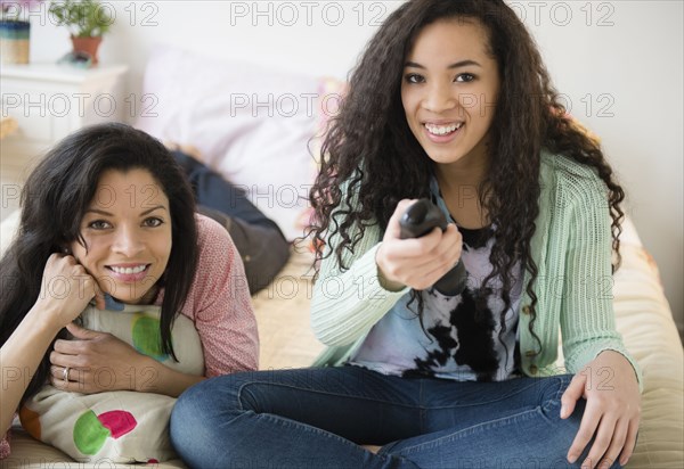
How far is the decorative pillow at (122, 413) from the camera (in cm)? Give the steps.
Opposite edges: (22, 426), (191, 320)
True size ≈ 29.4 cm
Size in pixels = √((191 - 22)² + (426 - 320)²) = 199 px
Focal length ≈ 920 px
Distance from the camera = focal length × true size / size in pixels = 920 × 29.4 / 199 = 135.9 cm
